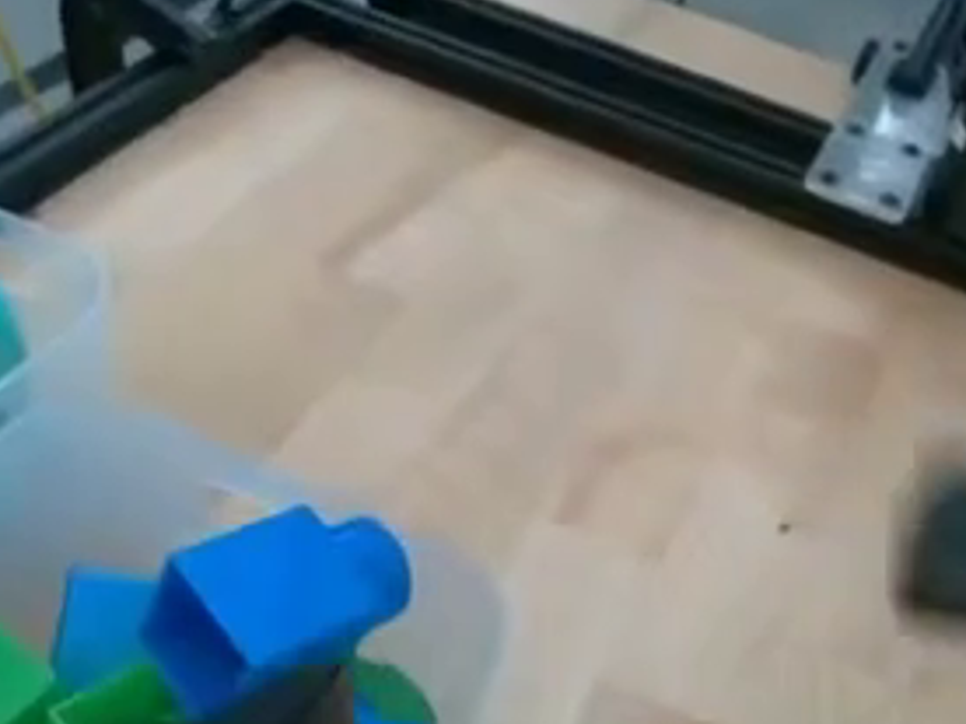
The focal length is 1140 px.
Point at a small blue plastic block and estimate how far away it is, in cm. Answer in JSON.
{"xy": [278, 592], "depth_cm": 24.2}
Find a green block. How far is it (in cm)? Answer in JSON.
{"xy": [113, 722], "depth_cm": 25.3}
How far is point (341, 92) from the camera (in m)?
0.562
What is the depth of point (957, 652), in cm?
38.9
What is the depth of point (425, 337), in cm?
45.1
